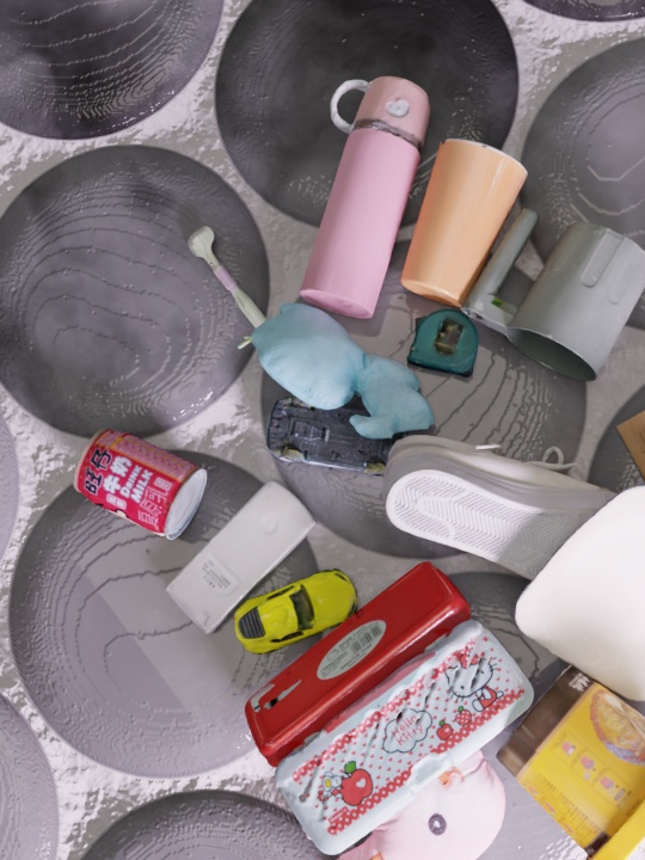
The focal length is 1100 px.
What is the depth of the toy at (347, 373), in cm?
90.2
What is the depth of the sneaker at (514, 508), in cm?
87.5
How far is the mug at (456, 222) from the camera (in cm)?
91.5
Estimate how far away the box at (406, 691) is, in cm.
84.3
